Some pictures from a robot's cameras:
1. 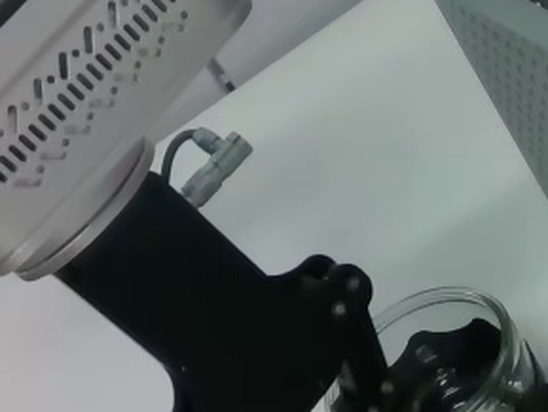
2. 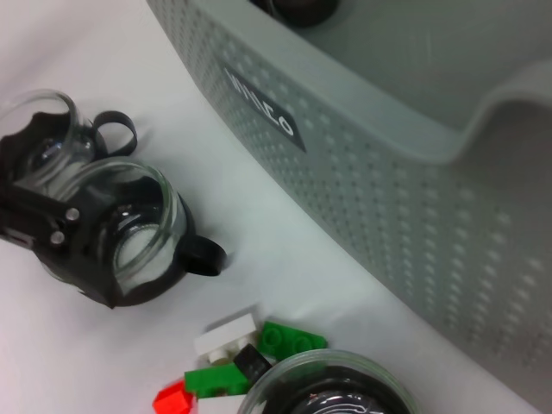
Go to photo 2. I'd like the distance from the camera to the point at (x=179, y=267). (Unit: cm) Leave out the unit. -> 27.8
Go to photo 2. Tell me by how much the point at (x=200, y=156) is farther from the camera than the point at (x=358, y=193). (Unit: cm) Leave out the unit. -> 15.4
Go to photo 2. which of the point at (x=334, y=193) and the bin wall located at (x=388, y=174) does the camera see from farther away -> point at (x=334, y=193)
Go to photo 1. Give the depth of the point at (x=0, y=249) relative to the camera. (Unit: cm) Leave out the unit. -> 28.3
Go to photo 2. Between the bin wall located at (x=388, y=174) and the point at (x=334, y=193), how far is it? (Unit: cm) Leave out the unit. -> 5.5
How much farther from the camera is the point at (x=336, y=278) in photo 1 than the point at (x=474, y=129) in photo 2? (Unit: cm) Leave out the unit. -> 27.6
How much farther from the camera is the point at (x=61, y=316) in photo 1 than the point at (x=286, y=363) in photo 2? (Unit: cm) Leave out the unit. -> 46.6
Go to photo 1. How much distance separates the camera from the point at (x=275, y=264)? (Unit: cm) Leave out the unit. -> 59.6
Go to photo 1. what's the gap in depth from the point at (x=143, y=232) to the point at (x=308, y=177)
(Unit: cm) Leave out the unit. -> 33.0
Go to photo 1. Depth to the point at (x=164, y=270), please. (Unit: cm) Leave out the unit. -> 32.4
